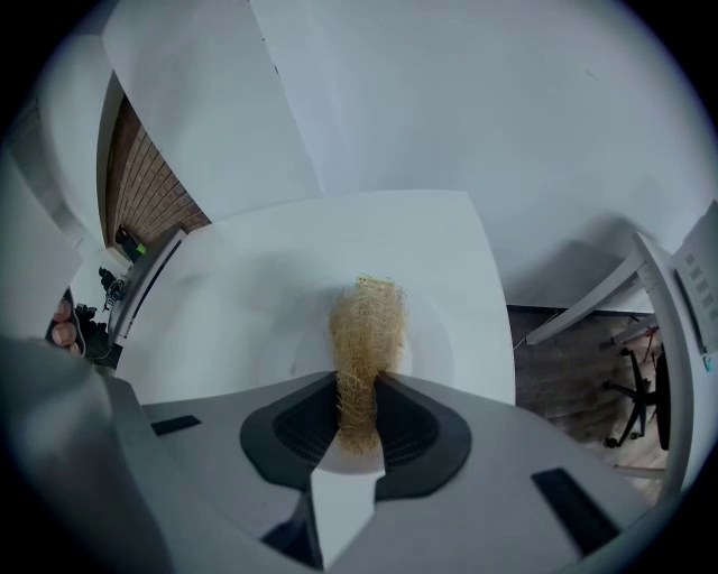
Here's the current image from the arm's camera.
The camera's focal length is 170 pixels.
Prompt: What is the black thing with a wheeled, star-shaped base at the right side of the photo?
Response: An office chair

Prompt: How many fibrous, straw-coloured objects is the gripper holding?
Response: One

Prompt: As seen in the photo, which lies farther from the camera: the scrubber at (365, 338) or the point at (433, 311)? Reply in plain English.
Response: Looking at the scrubber at (365, 338) and the point at (433, 311), the one further back is the point at (433, 311).

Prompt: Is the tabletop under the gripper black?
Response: No, it's white.

